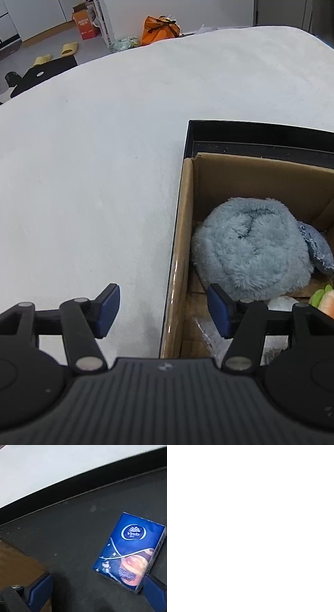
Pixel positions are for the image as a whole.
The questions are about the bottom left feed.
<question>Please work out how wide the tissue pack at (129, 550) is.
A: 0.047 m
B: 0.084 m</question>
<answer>A</answer>
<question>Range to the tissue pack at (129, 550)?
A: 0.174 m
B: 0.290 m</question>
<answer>A</answer>
